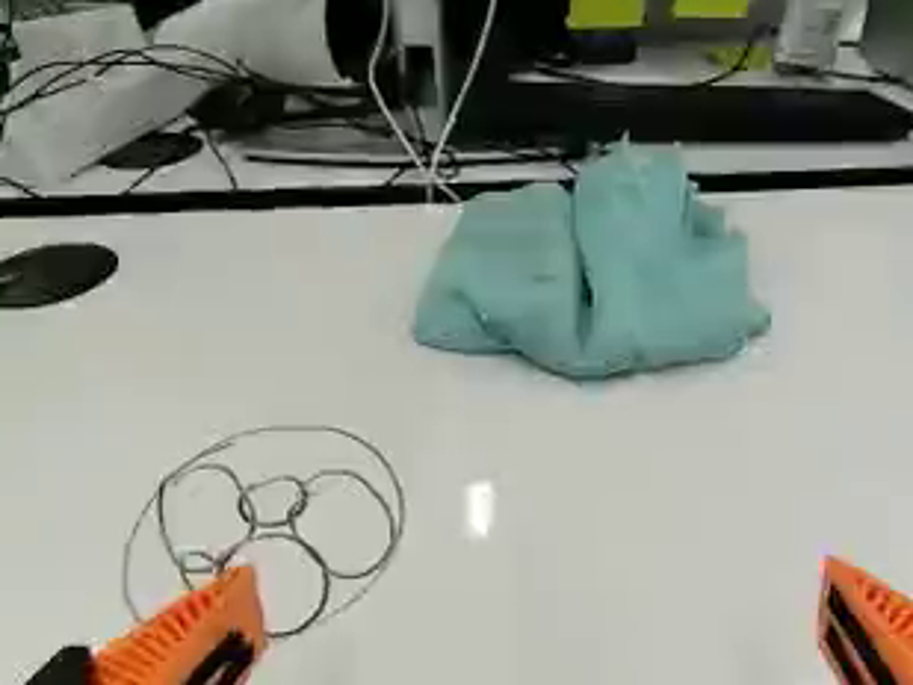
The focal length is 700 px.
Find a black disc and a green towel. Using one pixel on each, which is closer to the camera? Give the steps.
Black disc: at (42, 276), depth ≈ 47.0 cm
Green towel: at (613, 276), depth ≈ 42.2 cm
Comparison: 42.2 < 47.0
Closer: green towel
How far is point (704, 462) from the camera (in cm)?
34.5
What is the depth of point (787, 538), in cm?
30.7
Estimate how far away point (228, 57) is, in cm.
69.0
